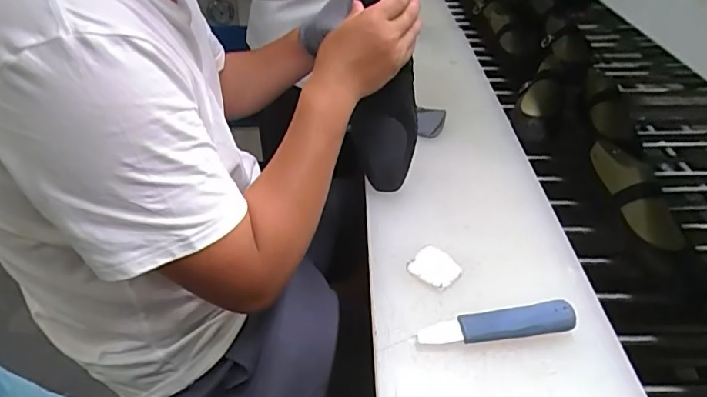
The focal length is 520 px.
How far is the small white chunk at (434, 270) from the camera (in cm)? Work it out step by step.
Edge pixels: (417, 252), (451, 284)
Real size across the line of sight: about 5.2 cm
Size in the image = sqrt((451 - 417)^2 + (284 - 252)^2) = 47 px
Depth = focal length * real size / size in the image = 520 * 5.2 / 47 = 57.5 cm
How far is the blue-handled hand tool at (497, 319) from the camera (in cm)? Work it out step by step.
Edge pixels: (416, 336), (575, 313)
Real size across the line of sight: about 15.9 cm
Size in the image = sqrt((575 - 416)^2 + (336 - 313)^2) = 161 px
Depth = focal length * real size / size in the image = 520 * 15.9 / 161 = 51.4 cm
